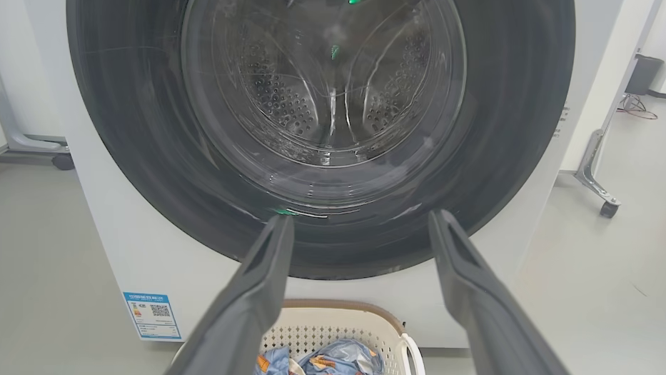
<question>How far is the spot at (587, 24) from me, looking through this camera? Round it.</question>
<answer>13 in</answer>
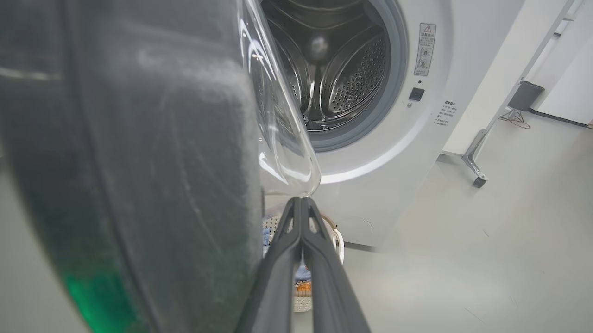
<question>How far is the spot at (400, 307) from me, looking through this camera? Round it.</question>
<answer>22 in</answer>
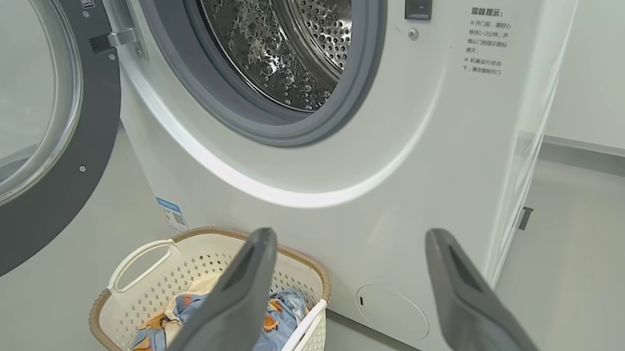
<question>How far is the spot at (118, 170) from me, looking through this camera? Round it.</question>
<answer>43 in</answer>
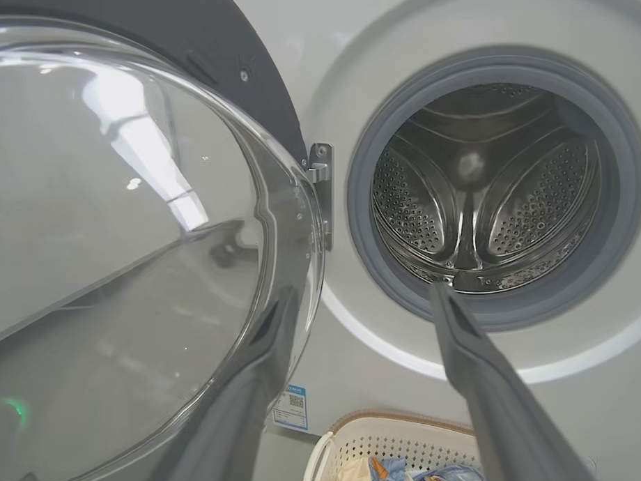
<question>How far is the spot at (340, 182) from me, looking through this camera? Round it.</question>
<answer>17 in</answer>
